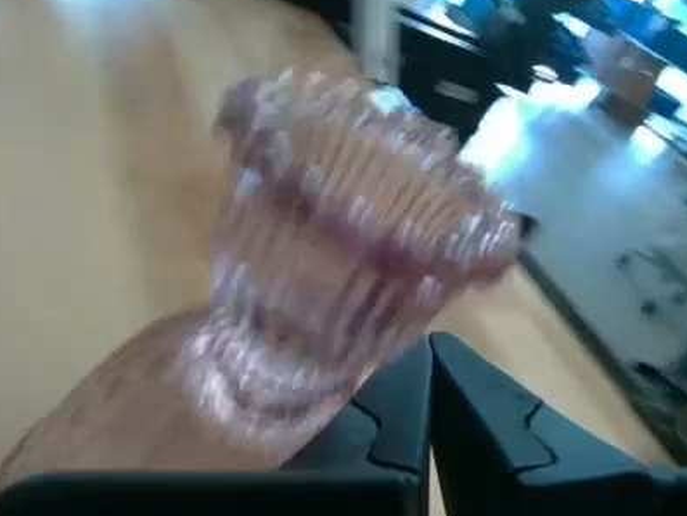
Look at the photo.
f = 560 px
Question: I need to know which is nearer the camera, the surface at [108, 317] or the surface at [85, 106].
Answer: surface at [108, 317]

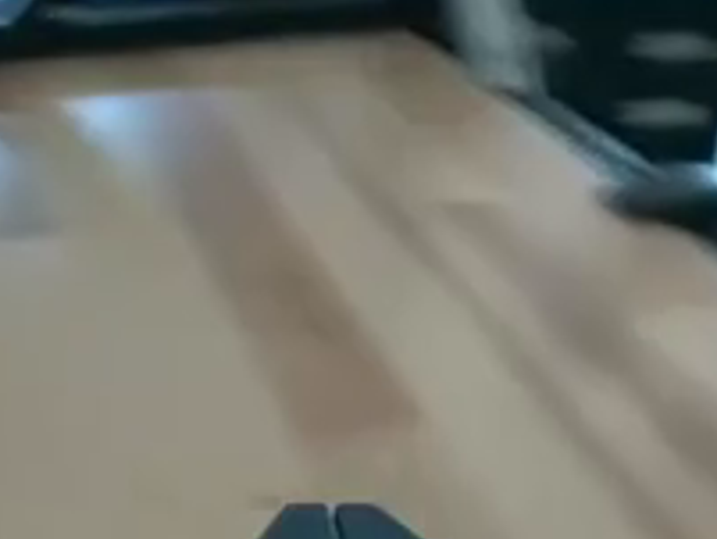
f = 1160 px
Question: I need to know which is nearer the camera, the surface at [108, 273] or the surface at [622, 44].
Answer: surface at [108, 273]

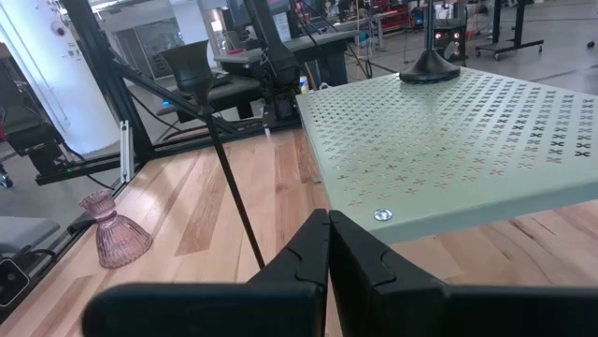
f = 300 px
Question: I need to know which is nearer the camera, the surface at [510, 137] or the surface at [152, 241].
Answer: surface at [510, 137]

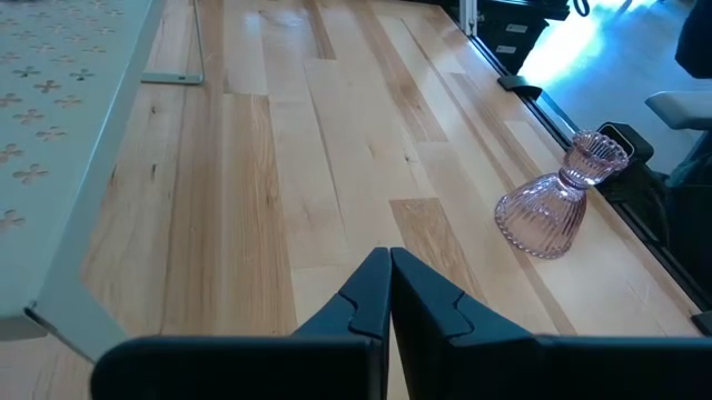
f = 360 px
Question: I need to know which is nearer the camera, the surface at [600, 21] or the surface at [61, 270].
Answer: surface at [61, 270]

